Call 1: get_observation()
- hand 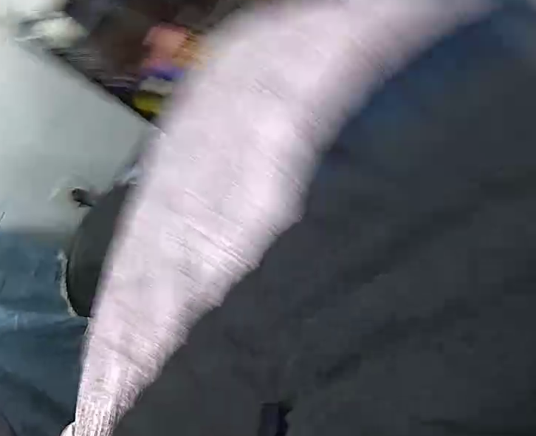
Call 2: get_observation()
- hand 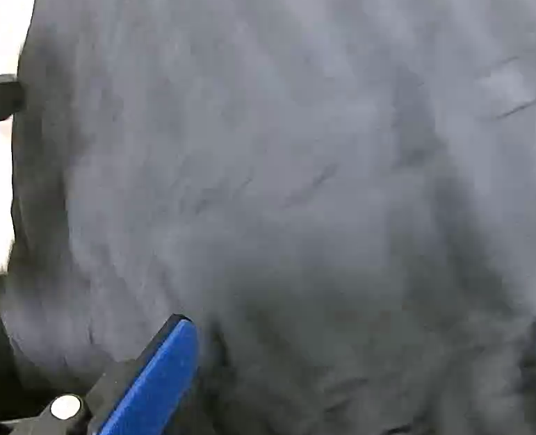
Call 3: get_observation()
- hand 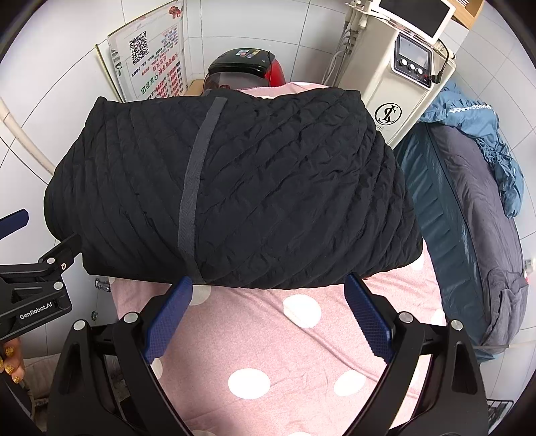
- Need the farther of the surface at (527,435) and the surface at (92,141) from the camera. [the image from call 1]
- the surface at (92,141)
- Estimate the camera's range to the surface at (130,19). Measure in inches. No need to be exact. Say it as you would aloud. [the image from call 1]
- twenty-three inches
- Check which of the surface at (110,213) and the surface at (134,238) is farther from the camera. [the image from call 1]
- the surface at (110,213)
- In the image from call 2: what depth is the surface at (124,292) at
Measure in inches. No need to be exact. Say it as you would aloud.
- seven inches
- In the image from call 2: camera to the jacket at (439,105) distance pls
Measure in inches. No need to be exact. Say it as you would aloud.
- five inches
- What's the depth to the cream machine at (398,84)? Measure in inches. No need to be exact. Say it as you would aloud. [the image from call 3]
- twenty inches
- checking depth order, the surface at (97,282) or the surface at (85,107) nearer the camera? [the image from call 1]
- the surface at (97,282)
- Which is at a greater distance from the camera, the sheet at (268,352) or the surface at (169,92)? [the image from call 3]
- the surface at (169,92)
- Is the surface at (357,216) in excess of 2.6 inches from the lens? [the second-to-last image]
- yes
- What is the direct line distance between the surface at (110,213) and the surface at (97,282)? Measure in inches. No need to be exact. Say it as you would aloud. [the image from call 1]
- seven inches
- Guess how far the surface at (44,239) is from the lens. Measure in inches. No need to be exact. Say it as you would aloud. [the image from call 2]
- eight inches
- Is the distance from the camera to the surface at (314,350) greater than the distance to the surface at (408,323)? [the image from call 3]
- yes
